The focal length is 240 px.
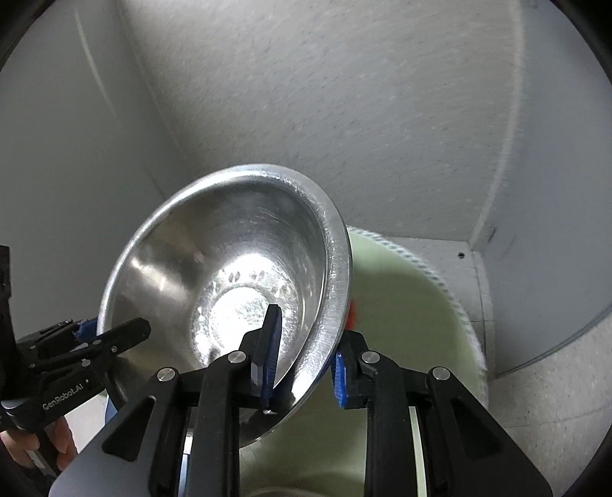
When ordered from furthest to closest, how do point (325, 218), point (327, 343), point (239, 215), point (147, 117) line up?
point (147, 117) → point (239, 215) → point (325, 218) → point (327, 343)

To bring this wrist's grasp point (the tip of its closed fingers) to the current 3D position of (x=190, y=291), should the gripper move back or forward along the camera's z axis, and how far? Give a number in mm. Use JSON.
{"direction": "forward", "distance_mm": 54}

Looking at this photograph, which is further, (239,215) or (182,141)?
(182,141)

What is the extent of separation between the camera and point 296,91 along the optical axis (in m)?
0.89

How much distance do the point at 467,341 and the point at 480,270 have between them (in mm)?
1372

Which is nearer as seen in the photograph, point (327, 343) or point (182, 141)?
point (327, 343)

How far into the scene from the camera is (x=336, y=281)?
105mm

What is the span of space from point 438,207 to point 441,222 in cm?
12.6

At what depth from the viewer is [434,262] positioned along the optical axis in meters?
1.30

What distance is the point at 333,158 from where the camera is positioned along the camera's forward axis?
3.752 ft

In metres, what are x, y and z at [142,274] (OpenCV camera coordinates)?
(-0.135, 0.018, 0.163)

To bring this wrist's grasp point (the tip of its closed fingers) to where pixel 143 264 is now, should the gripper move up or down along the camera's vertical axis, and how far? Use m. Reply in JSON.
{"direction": "up", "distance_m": 0.027}

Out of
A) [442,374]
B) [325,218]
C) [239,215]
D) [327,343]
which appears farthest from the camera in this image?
[239,215]

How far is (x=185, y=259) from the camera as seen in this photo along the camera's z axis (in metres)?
0.19

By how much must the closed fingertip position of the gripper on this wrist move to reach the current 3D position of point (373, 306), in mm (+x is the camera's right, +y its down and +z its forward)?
(86, 30, 147)

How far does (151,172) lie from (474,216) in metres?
1.92

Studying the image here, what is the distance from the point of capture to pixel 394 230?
142.9 cm

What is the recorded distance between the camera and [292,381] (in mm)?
84

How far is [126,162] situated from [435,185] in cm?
163.5

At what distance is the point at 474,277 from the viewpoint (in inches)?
45.72

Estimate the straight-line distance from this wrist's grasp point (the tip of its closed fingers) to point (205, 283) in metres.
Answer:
0.10

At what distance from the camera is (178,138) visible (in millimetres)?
1212

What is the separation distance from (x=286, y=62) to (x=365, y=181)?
2.433 feet

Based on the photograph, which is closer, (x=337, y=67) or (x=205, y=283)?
(x=205, y=283)

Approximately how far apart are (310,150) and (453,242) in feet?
3.65

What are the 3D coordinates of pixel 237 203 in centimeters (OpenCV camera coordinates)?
(-4.9, -3.7, 16.7)

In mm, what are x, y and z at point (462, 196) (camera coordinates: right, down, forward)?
(892, -320, 1069)
